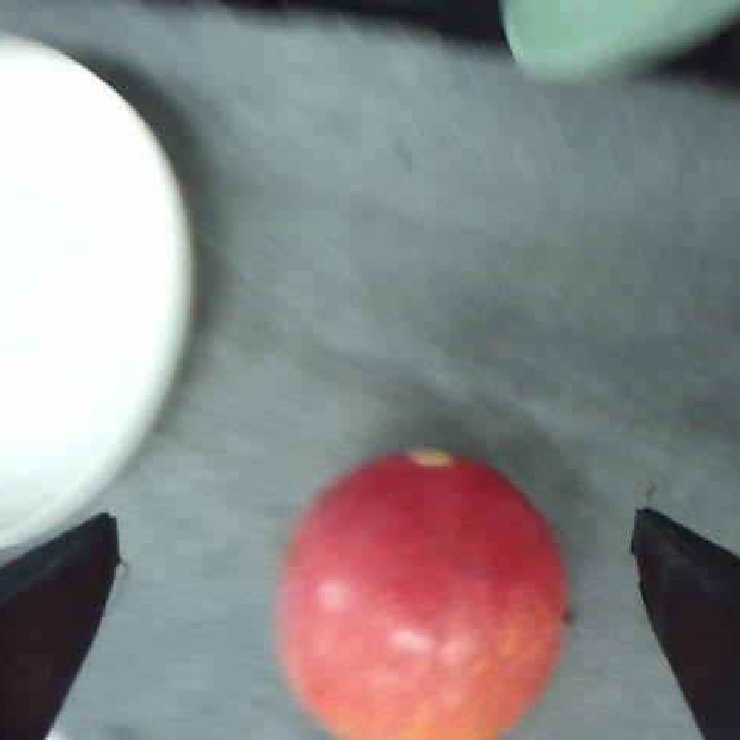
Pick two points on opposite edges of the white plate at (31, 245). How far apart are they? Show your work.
True size ≈ 19.5 cm
Edge pixels: (28, 40), (33, 535)
Size in pixels = √((33 − 28)² + (535 − 40)²) = 495 px
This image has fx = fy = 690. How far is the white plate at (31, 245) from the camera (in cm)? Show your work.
Distance = focal length × true size / size in pixels = 690 × 19.5 / 495 = 27.2 cm
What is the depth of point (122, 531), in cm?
27.4
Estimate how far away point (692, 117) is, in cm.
22.2
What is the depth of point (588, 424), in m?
0.23
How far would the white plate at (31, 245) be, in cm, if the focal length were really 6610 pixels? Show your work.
Distance = focal length × true size / size in pixels = 6610 × 19.5 / 495 = 260.4 cm
